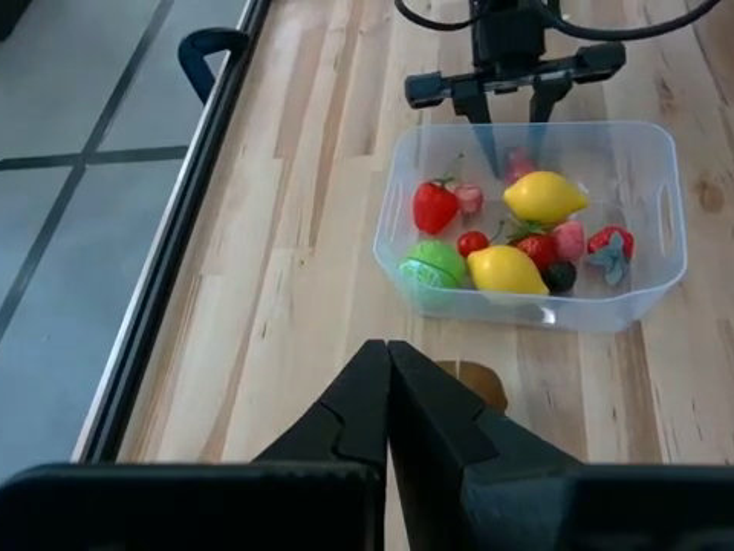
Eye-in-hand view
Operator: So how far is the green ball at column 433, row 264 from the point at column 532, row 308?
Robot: 0.081 m.
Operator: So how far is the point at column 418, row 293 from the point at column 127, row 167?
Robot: 1.801 m.
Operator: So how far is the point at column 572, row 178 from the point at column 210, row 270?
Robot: 0.342 m.
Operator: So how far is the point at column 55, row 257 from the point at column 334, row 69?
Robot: 1.532 m.
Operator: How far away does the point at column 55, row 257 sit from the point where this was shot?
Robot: 1.683 m.
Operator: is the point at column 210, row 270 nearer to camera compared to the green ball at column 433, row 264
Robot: No.
